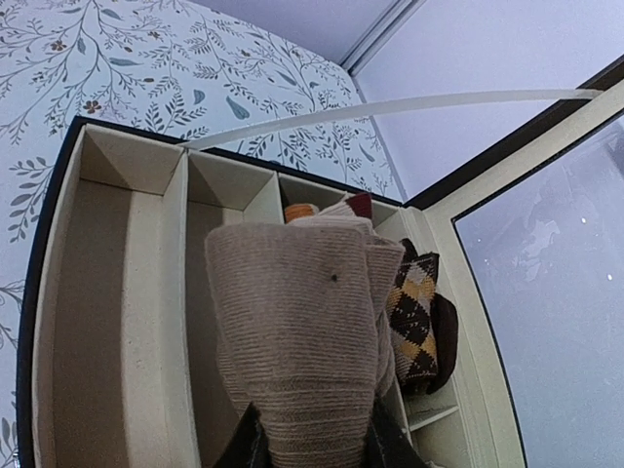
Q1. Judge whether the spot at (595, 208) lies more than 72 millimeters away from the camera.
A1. yes

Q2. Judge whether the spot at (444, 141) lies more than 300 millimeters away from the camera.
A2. yes

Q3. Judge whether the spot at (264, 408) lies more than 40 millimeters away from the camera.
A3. yes

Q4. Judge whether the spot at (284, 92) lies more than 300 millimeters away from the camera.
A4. yes

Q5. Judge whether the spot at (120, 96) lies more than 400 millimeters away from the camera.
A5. no

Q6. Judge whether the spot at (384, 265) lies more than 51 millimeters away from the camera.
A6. yes

